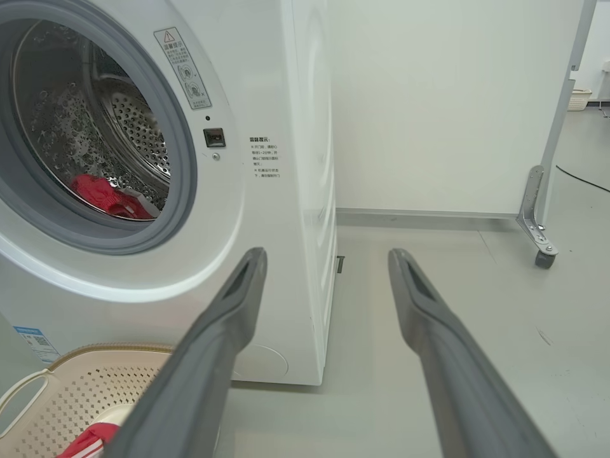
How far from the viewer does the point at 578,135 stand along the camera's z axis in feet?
5.494

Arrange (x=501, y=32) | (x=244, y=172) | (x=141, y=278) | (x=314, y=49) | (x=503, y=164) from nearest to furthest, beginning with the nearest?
(x=244, y=172), (x=314, y=49), (x=141, y=278), (x=501, y=32), (x=503, y=164)

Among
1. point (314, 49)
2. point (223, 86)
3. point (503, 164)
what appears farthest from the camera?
point (503, 164)

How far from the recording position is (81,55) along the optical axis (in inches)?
23.65

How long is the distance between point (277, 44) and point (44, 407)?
578 mm

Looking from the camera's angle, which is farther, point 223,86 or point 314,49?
point 314,49

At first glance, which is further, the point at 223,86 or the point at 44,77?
the point at 44,77

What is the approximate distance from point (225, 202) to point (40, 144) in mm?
351

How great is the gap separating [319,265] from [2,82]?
488 mm

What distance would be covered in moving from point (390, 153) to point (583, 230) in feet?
2.160

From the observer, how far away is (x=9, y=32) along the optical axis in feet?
1.106

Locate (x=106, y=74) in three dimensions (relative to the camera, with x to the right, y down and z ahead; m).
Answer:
(-0.419, -0.326, 0.657)

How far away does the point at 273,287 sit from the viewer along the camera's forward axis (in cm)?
41.7

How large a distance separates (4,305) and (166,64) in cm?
51.6

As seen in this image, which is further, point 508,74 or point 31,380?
point 508,74

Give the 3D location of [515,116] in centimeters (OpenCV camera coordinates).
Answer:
(51.9, -27.9, 74.6)

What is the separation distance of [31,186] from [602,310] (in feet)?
3.581

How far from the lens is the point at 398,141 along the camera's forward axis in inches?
32.86

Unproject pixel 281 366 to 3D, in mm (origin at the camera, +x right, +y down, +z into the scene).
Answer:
(-38, 221, 506)

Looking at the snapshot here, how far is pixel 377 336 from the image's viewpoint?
2.113 feet

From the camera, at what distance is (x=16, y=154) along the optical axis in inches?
17.20

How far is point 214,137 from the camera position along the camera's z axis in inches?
13.23

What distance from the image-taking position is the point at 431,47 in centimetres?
70.1
